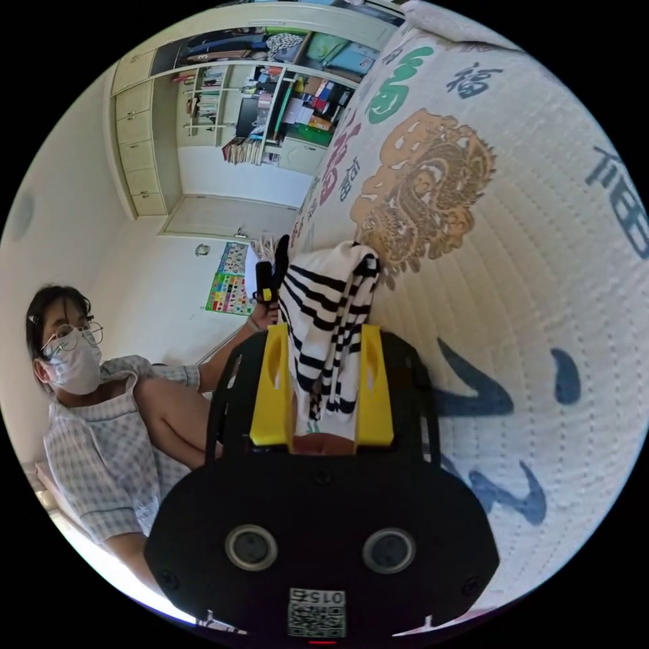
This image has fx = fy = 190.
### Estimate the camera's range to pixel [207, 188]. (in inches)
80.4

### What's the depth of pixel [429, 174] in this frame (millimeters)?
96

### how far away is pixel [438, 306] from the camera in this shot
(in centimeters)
9.3

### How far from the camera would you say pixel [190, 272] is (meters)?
1.804

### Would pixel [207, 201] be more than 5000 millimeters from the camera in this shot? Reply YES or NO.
NO

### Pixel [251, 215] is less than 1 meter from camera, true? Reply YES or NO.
NO

